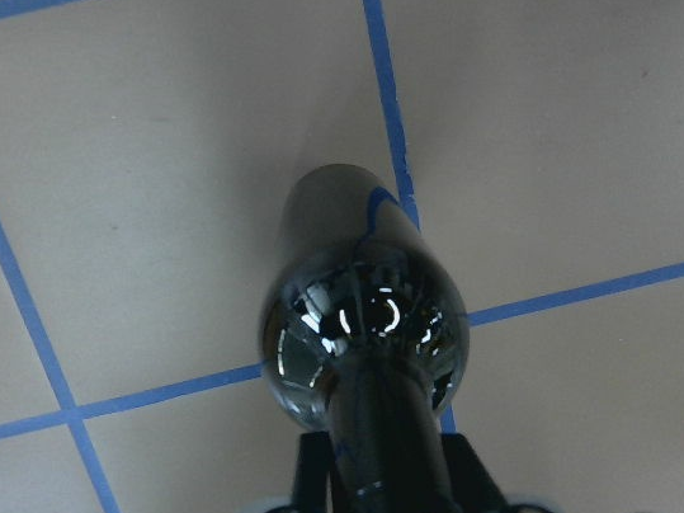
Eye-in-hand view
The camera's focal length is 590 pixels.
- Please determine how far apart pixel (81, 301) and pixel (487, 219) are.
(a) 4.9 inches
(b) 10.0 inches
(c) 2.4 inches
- b
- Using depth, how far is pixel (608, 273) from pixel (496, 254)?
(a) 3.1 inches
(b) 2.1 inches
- a
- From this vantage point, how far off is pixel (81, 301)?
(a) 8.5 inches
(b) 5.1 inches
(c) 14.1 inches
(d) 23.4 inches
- c
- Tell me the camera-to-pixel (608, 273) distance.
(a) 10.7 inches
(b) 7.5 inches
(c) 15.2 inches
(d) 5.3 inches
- c
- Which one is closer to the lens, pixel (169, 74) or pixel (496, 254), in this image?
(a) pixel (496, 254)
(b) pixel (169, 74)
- b
